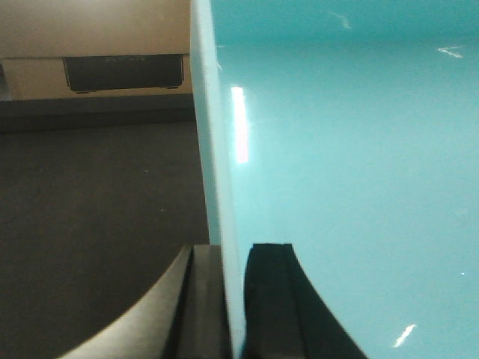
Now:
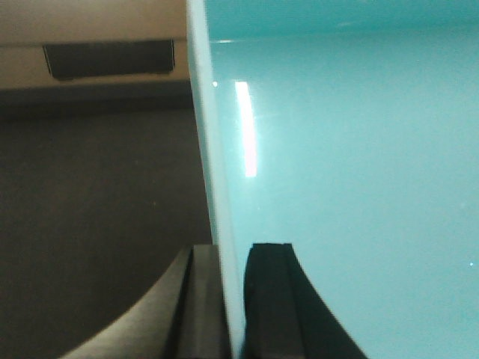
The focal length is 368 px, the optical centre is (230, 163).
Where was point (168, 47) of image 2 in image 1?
[178, 62]
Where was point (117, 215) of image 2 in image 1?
[127, 221]
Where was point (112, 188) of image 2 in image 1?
[123, 195]
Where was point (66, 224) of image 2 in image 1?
[78, 228]
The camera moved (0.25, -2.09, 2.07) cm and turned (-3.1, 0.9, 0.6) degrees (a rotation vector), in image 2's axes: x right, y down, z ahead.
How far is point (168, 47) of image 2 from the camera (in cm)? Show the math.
Match in image 1: (178, 62)
Lens distortion: small
Corrected for the turn = (178, 62) rotated by (3.1, -0.9, -0.6) degrees = (170, 41)
Disparity in y = 41 - 47 = -6 px, too small to triangulate
Depth ≈ 75.7 cm
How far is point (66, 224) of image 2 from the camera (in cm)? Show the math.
Match in image 1: (78, 228)
Lens distortion: small
Corrected for the turn = (78, 228) rotated by (3.1, -0.9, -0.6) degrees = (73, 210)
Disparity in y = 210 - 224 = -14 px
Pixels from centre = 210 - 163 = 47 px
Depth = (focal length · move down - pixels from centre · move ahead) / disparity = (368 · (-2.09) - 47 · 2.07) / (-14) = (-769.12 - 97.29) / (-14) = -866.41 / (-14) = 61.9 cm
